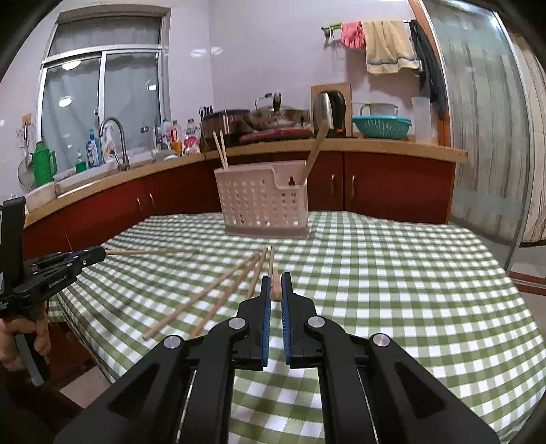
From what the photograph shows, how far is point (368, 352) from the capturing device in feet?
0.209

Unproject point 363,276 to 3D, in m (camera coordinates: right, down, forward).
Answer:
(0.130, 0.068, 0.283)

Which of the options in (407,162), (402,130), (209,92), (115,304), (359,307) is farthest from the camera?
(209,92)

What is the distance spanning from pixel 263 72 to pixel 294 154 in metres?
0.992

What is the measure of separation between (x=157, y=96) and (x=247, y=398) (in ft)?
6.443

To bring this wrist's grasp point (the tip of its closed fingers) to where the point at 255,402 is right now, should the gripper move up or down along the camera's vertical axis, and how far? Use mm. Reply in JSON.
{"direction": "down", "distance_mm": 113}

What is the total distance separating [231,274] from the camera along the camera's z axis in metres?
0.323

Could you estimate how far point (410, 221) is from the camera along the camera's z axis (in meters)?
0.569

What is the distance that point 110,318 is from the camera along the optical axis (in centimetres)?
22.2

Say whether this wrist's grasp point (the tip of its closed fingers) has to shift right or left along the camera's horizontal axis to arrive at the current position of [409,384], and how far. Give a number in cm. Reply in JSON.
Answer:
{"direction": "right", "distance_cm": 4.5}

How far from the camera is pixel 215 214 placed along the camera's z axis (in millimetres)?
609

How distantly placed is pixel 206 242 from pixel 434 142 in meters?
1.134

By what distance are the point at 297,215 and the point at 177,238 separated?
0.973 ft

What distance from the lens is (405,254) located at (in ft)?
1.032

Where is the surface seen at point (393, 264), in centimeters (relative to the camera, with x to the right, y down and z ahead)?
(19.2, 5.6, 29.5)

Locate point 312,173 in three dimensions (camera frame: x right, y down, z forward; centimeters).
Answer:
(13.5, -20.1, 72.1)

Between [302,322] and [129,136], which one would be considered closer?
[302,322]

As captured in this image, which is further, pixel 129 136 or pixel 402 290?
pixel 129 136

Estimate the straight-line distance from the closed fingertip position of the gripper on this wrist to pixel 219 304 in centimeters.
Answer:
15.7

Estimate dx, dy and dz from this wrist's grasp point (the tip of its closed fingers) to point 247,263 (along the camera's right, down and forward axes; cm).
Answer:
(-4.7, 2.0, 21.9)

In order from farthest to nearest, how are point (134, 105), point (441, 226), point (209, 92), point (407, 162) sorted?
point (209, 92) > point (134, 105) > point (407, 162) > point (441, 226)

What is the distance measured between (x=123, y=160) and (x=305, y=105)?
1212 millimetres

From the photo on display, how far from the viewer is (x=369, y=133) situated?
2.648 feet

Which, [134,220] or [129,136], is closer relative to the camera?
[134,220]

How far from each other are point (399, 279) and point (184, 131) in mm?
1452

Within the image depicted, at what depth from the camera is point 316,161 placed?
0.691 metres

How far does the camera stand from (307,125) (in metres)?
1.209
